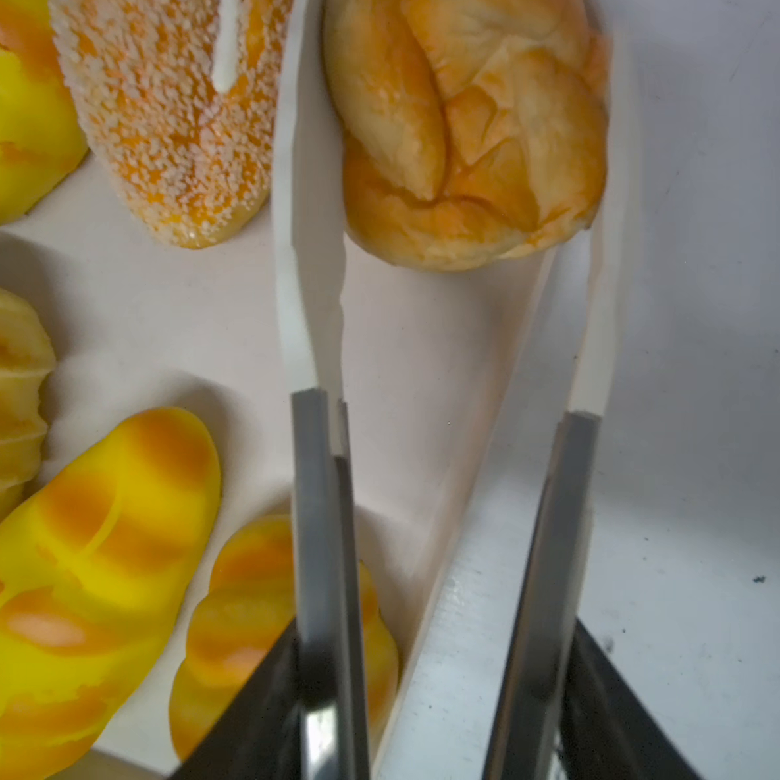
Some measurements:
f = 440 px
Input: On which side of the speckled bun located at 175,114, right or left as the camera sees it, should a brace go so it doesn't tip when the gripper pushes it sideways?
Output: left
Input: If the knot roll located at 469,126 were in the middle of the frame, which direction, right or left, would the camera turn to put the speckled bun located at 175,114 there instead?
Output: left
